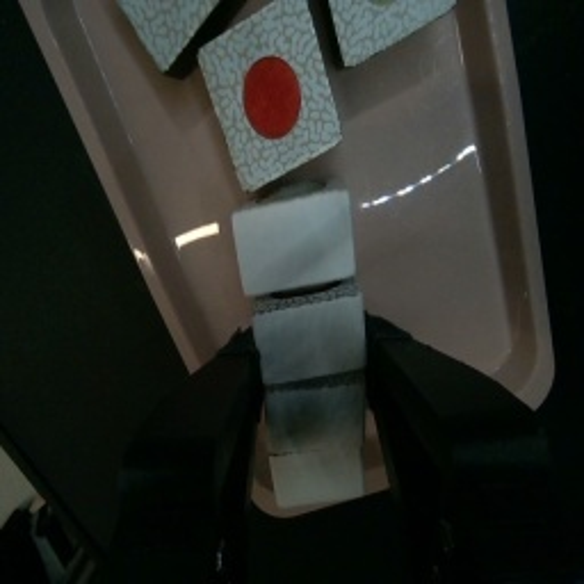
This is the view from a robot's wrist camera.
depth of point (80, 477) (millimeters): 192
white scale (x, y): No white scale in view.
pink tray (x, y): (491, 274)
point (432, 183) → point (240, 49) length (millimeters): 88
